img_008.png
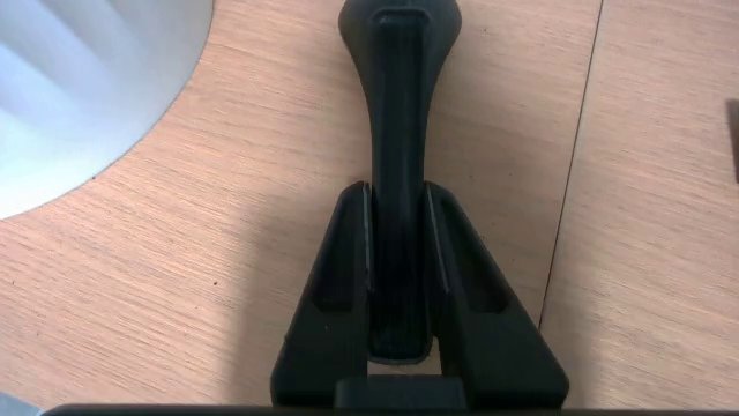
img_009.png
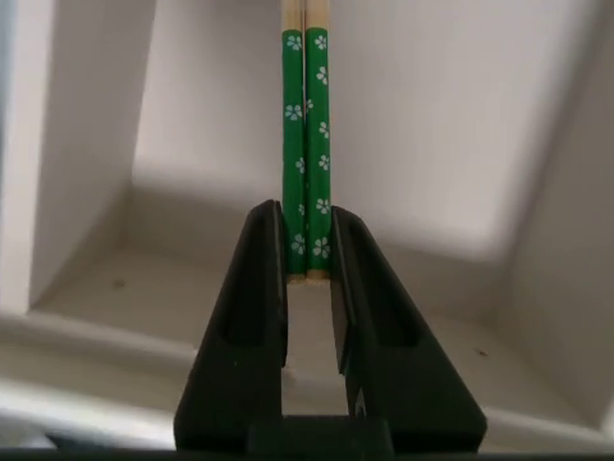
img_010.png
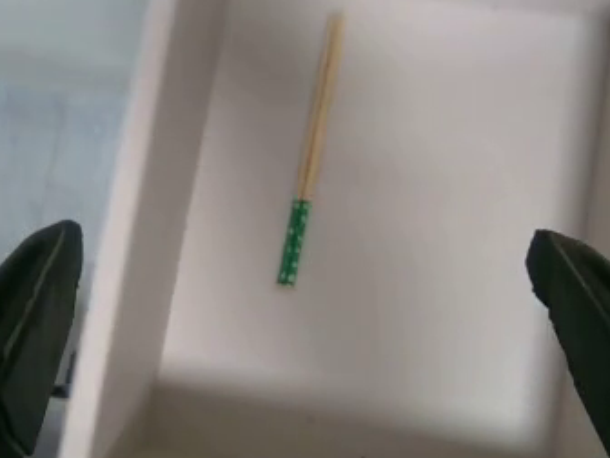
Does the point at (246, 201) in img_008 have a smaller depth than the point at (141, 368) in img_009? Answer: Yep.
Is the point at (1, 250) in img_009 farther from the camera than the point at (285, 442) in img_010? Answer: Nope.
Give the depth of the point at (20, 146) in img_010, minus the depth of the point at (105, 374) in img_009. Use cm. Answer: 69.1 cm.
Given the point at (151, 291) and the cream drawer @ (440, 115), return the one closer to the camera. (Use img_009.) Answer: The point at (151, 291).
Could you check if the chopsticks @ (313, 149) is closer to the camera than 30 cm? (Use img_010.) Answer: Nope.
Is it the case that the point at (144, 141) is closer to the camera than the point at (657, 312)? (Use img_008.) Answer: Nope.
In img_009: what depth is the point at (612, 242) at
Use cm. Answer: Roughly 26.7 cm.
